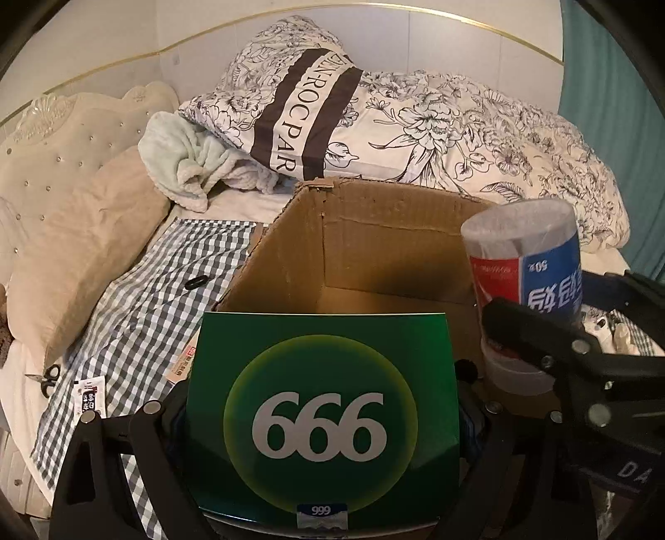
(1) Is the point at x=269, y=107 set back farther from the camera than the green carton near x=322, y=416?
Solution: yes
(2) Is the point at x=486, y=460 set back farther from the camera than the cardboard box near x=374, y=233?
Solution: no
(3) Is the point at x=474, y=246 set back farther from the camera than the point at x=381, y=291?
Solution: no
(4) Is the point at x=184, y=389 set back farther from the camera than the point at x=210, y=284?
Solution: no
